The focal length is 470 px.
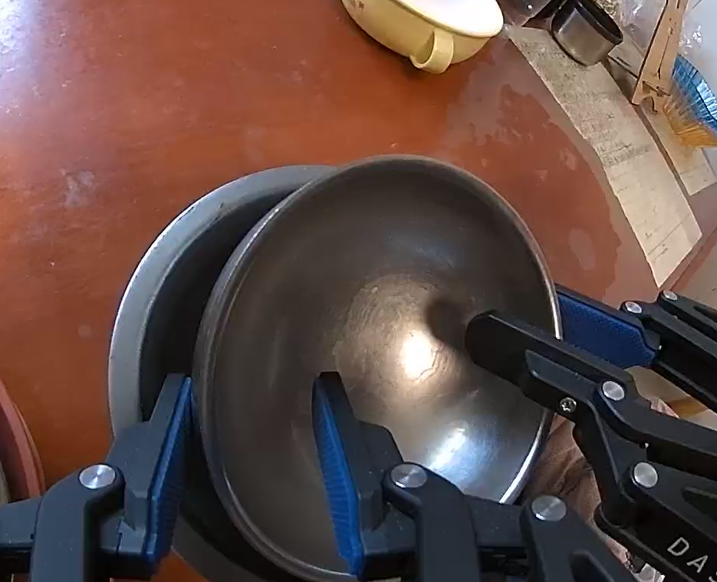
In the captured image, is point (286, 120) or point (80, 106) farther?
point (286, 120)

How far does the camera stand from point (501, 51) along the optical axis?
343mm

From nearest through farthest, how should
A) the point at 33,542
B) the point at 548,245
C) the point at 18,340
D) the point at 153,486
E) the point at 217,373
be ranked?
the point at 33,542
the point at 153,486
the point at 217,373
the point at 18,340
the point at 548,245

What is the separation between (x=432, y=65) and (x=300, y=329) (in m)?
0.189

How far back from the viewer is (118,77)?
0.189 meters

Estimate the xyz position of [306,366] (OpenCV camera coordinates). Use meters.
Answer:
(-0.015, 0.023, 0.139)

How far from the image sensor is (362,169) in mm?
131

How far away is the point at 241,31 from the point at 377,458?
0.237m

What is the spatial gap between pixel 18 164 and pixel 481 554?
0.208 meters

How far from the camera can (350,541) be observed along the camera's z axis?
7.4 centimetres

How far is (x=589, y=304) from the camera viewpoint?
0.498 feet

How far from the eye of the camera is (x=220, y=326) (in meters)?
0.108

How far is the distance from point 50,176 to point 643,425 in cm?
22.4

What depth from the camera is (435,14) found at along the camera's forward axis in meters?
0.303

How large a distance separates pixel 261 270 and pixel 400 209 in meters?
0.048

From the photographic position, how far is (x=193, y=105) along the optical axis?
201 millimetres

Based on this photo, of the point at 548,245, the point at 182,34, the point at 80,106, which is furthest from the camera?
the point at 548,245

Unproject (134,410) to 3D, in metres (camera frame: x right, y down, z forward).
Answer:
(-0.057, 0.032, 0.110)

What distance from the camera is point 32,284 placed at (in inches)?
5.67

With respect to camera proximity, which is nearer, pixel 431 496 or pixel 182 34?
pixel 431 496

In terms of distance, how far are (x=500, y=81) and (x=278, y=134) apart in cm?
20.0

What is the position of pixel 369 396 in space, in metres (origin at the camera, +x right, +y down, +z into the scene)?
(0.004, 0.034, 0.149)

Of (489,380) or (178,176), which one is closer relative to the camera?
(489,380)
